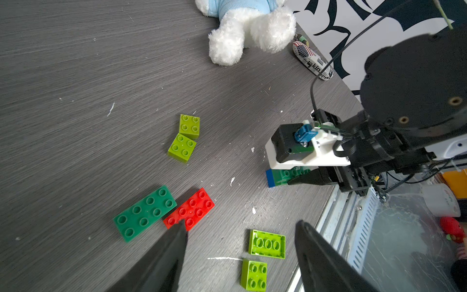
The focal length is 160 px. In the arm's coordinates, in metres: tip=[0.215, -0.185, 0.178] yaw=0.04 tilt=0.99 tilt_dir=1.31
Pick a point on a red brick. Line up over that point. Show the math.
Red brick: at (191, 209)
Spot straight below the gripper: (192, 229)
Offset right in the image ~ -0.005 m
Offset up in the image ~ 0.022 m
Image right, in the arm's axes = (cos(yaw), sin(yaw)) = (cos(0.04), sin(0.04)) = (0.999, 0.040)
Image up, in the arm's axes = (-sin(yaw), cos(yaw)) = (-0.040, 0.999)
Move = offset right * image right + offset up * image up = -0.005 * (0.999, 0.040) + 0.022 * (-0.040, 0.999) = (-0.006, 0.022) m
Target = tip + move = (0.215, -0.185) + (-0.006, 0.022) = (0.209, -0.163) m
Distance to move = sqrt((-0.006)**2 + 0.022**2) = 0.023 m
Lined up before the move (within 0.02 m)? 0.023 >= 0.02, so no
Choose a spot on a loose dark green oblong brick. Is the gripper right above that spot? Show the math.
Loose dark green oblong brick: at (145, 214)
Spot straight below the gripper: (192, 229)
Offset right in the image ~ -0.060 m
Offset up in the image ~ 0.016 m
Image right, in the arm's axes = (cos(yaw), sin(yaw)) = (cos(0.04), sin(0.04)) = (0.999, 0.040)
Image up, in the arm's axes = (-sin(yaw), cos(yaw)) = (-0.040, 0.999)
Move = offset right * image right + offset up * image up = -0.060 * (0.999, 0.040) + 0.016 * (-0.040, 0.999) = (-0.061, 0.014) m
Target = tip + move = (0.215, -0.185) + (-0.061, 0.014) = (0.154, -0.171) m
Distance to move = sqrt((-0.061)**2 + 0.014**2) = 0.063 m
Lined up (within 0.02 m)? 0.063 >= 0.02, so no
